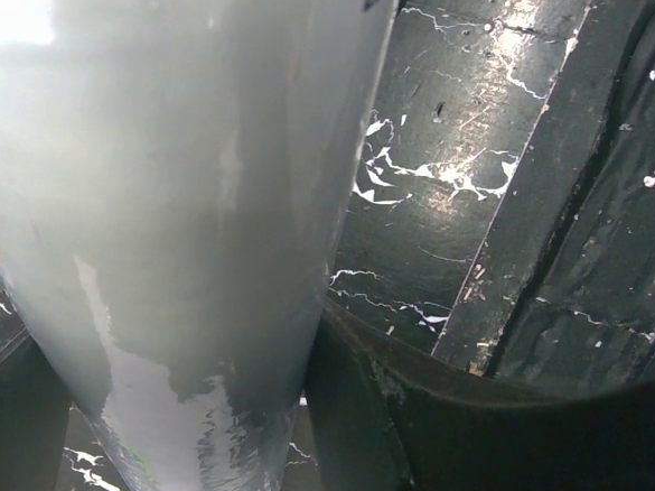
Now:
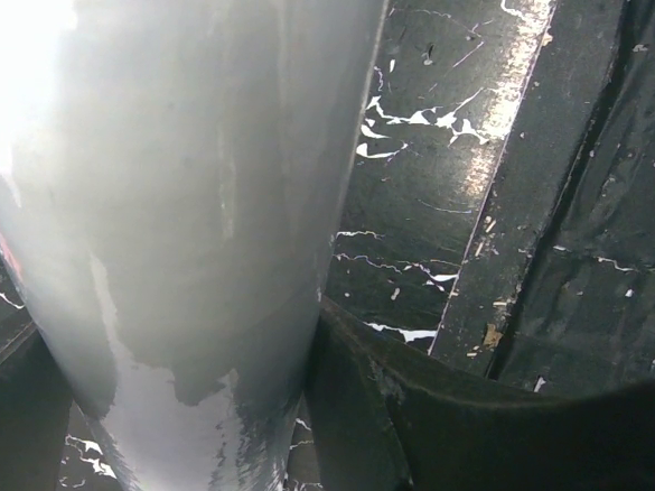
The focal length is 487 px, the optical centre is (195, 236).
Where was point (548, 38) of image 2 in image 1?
[545, 108]
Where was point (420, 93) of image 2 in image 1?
[427, 148]
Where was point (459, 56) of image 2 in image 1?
[466, 118]
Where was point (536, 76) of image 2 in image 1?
[532, 141]
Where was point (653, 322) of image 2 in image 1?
[617, 371]
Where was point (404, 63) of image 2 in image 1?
[415, 119]
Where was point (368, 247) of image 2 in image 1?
[368, 286]
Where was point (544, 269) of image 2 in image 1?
[526, 317]
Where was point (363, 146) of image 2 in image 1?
[370, 192]
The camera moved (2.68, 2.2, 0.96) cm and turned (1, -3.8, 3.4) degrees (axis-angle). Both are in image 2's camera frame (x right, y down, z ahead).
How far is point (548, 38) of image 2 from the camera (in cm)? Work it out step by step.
Same point in image 1: (545, 108)
Lens distortion: small
With the camera's turn undone = (545, 108) rotated by (-1, 3.8, -3.4) degrees = (586, 88)
Shift in y = 88 - 38 = 50 px
Pixels from centre = 88 - 236 = -148 px
Depth = (focal length × move down - pixels from centre × move ahead) / shift = (487 × 2.2 - (-148) × 0.96) / 50 = (1071.4 - (-142.08)) / 50 = 1213.48 / 50 = 24.3 cm
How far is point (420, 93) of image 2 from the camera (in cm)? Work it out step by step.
Same point in image 1: (427, 148)
Lens distortion: small
With the camera's turn undone = (427, 148) rotated by (-1, 3.8, -3.4) degrees = (461, 139)
Shift in y = 139 - 93 = 46 px
Pixels from centre = 139 - 236 = -97 px
Depth = (focal length × move down - pixels from centre × move ahead) / shift = (487 × 2.2 - (-97) × 0.96) / 46 = (1071.4 - (-93.12)) / 46 = 1164.52 / 46 = 25.3 cm
